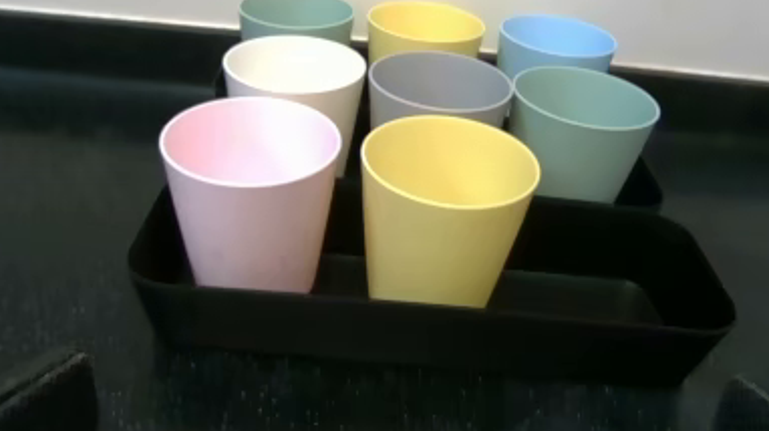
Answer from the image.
Viewing this photo upside down, on which side of the yellow cup at <449, 170> does the pink cup at <248, 148> appear: left or right?
Answer:
right
Spin the picture half a turn in its own plane. Which side of the pink cup at <248, 148> is the yellow cup at <449, 170> on then, right or left?
Answer:
left
Suppose two copies of the black tray at <588, 280> slid sideways at the same speed in opposite directions. Which way, right or left, is the one that exits the photo last going?
Answer:
left
